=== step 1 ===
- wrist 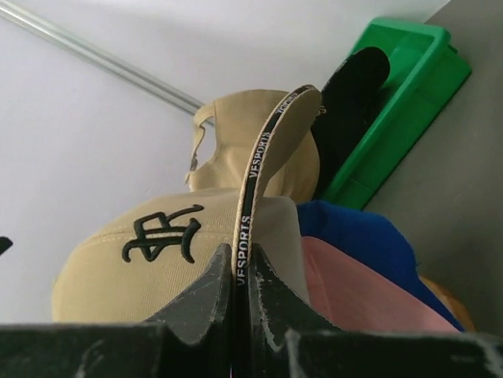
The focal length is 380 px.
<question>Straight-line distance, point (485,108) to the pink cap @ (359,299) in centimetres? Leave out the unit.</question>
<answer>28.5</answer>
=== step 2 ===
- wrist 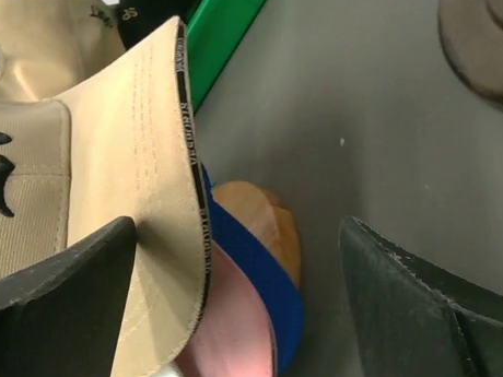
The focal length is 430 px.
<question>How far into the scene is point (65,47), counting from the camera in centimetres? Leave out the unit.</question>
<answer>37.3</answer>
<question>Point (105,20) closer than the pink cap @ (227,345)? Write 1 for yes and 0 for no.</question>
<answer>0</answer>
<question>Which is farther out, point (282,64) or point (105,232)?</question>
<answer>point (282,64)</answer>
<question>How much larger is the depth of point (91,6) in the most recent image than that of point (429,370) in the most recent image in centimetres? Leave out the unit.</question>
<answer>31.3</answer>
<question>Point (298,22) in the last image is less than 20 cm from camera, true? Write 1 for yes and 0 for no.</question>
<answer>0</answer>
